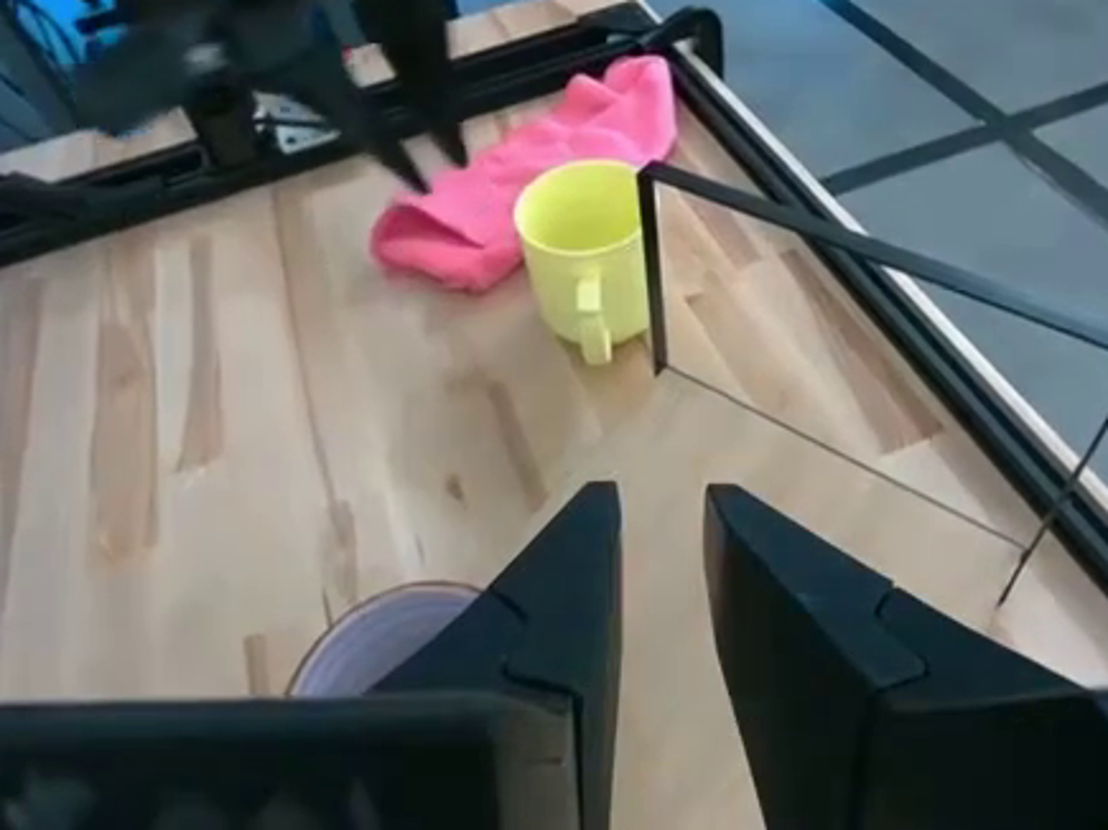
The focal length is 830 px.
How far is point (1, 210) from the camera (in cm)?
68.4
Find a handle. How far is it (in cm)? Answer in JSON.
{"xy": [592, 319], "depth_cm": 48.1}
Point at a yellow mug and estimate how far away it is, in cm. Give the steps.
Location: (582, 202)
Edge pixels: (572, 164), (592, 362)
Size in pixels = √((592 - 572)² + (362 - 164)²) = 199 px
Real size ≈ 12.3 cm
Distance from the camera = focal length · real size / size in pixels = 830 · 12.3 / 199 = 51.3 cm
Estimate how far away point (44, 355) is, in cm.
59.9
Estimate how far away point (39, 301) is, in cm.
63.9
